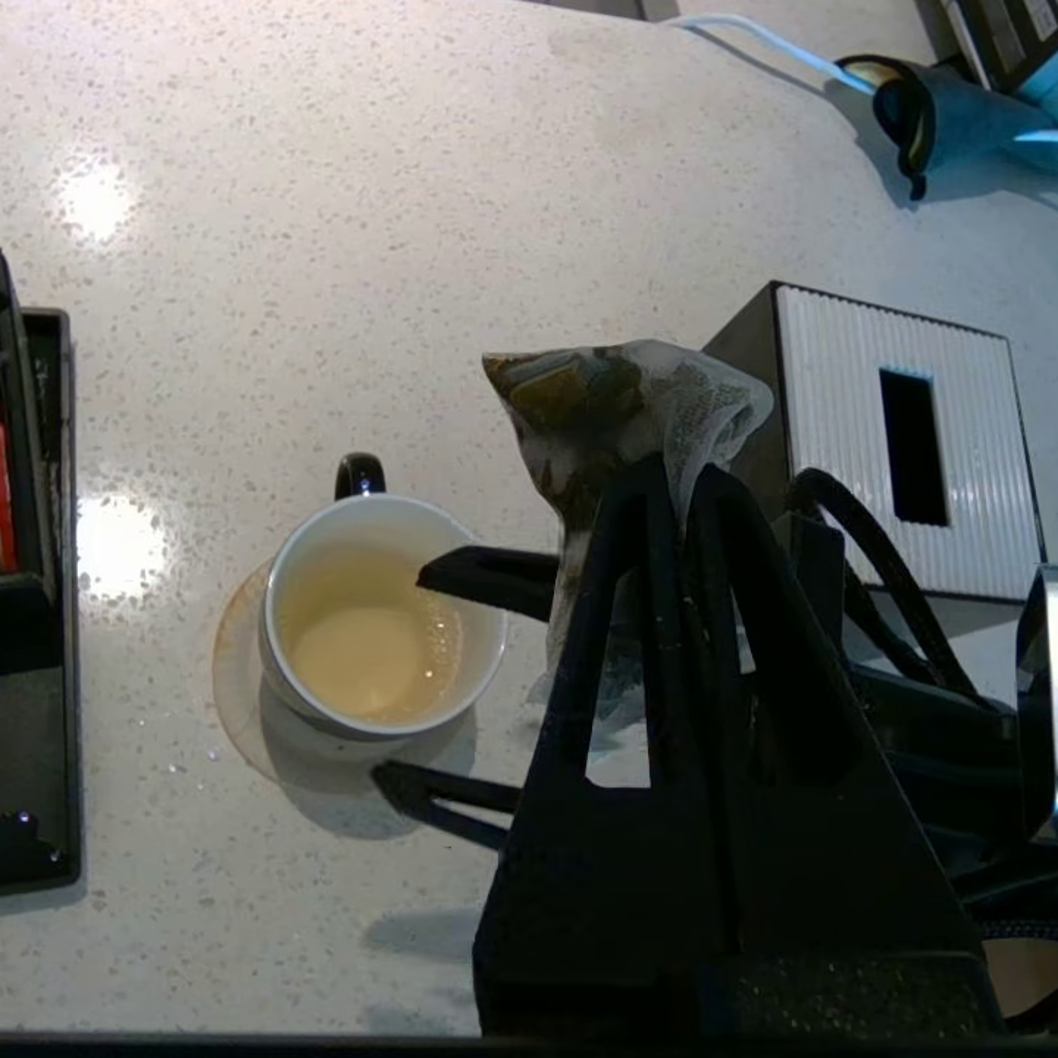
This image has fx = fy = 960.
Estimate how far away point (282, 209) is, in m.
0.485
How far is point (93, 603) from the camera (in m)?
0.400
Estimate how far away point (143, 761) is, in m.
0.389
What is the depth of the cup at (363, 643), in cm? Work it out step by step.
True span ≈ 9.4 cm
Endpoints: (310, 720), (453, 517)
Apparent span = √((453 − 310)² + (720 − 517)²) = 248 px
Distance from the camera = focal length × true span / apparent span = 960 × 9.4 / 248 = 36.4 cm
